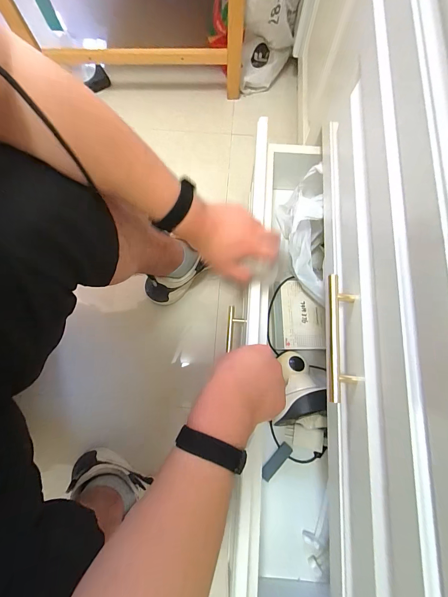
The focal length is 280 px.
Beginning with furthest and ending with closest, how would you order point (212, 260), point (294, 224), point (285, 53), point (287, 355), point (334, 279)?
1. point (285, 53)
2. point (287, 355)
3. point (294, 224)
4. point (212, 260)
5. point (334, 279)

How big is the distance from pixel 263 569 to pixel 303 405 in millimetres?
313

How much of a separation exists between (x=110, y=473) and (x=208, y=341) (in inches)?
21.36

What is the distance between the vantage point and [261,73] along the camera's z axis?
2.848ft

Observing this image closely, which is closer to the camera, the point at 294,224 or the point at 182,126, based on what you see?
the point at 294,224

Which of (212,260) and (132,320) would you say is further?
(132,320)

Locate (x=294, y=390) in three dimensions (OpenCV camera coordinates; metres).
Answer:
(0.121, 0.157, 0.487)

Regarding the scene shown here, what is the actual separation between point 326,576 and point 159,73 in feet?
4.418

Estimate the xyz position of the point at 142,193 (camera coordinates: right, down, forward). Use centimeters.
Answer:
(-9.5, -12.3, 33.3)

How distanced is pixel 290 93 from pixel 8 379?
1.054 m

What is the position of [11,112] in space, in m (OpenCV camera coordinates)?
(-0.182, -0.159, 0.243)

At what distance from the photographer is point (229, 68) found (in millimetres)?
846

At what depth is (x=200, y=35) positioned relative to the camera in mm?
969

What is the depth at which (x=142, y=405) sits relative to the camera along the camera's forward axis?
88.6 centimetres

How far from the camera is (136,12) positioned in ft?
3.057

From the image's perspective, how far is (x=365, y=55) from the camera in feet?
1.226

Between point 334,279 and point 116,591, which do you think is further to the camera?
point 334,279

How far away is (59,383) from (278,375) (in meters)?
0.763

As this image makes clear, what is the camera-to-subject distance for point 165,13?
924mm

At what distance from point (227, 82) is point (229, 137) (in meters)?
0.172

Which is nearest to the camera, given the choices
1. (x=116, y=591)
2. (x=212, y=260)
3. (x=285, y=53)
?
(x=116, y=591)

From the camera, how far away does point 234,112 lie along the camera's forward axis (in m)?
0.902

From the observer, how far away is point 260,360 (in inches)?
13.97
